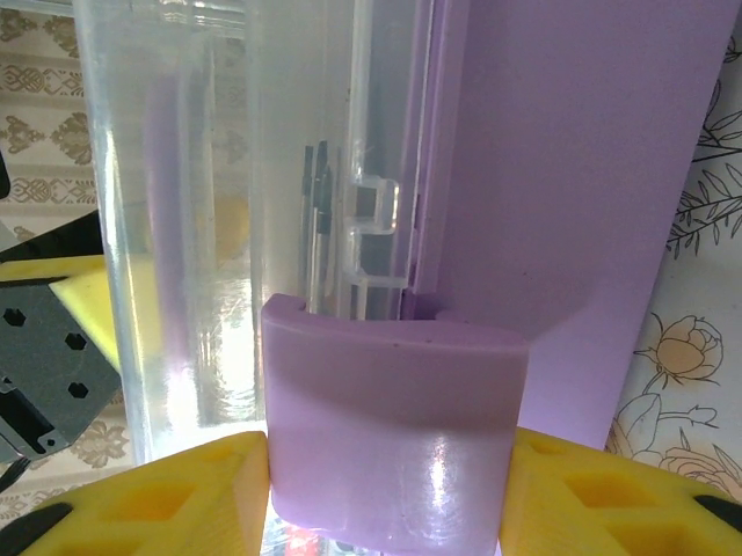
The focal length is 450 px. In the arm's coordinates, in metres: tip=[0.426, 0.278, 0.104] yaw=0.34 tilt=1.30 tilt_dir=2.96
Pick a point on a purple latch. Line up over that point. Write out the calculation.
Purple latch: pixel (394, 395)
Spot straight below the gripper: (691, 411)
Error right in the picture: about 0.022 m, ignoring height (the point only appears left of the landing spot because of the viewpoint)
Error up in the picture: about 0.015 m
Picture right, in the arm's axes = (cos(yaw), sin(yaw)) = (cos(0.34), sin(0.34)) = (0.943, 0.333)
Picture up, in the arm's axes = (-sin(yaw), cos(yaw)) = (-0.333, 0.943)
Move = error right * picture right + error up * picture up = 0.022 * (0.943, 0.333) + 0.015 * (-0.333, 0.943) = (0.016, 0.021) m
Goal = tip + move = (0.426, 0.278) + (0.016, 0.021) = (0.442, 0.299) m
Length of the move = sqrt(0.016^2 + 0.021^2) = 0.026 m
Lined up before the move (within 0.02 m)? 0.026 >= 0.02, so no
